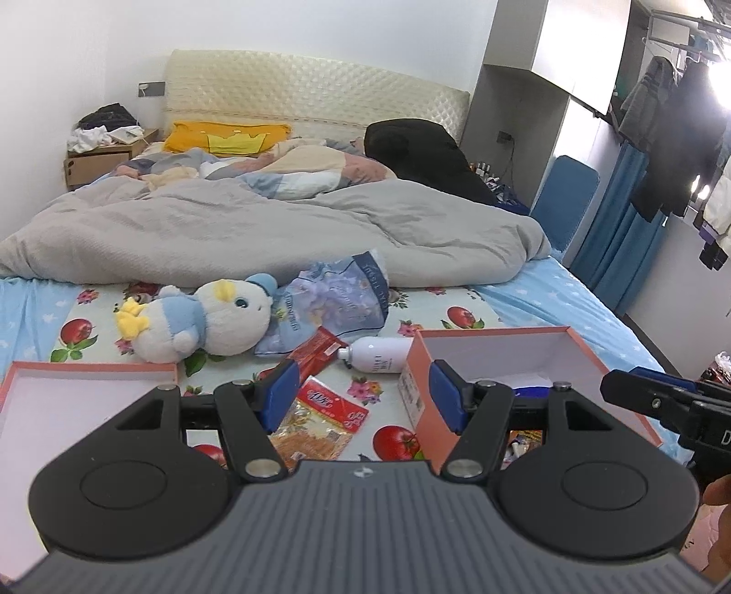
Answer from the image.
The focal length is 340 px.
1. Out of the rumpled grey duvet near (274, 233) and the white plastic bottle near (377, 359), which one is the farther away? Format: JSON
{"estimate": "rumpled grey duvet"}
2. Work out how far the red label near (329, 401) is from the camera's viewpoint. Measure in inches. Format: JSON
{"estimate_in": 19.0}
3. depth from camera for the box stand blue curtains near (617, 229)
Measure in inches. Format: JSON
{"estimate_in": 79.4}
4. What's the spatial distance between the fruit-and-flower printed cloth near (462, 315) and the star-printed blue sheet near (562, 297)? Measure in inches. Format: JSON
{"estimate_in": 17.4}
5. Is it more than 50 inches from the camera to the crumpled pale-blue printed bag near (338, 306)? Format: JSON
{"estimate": false}
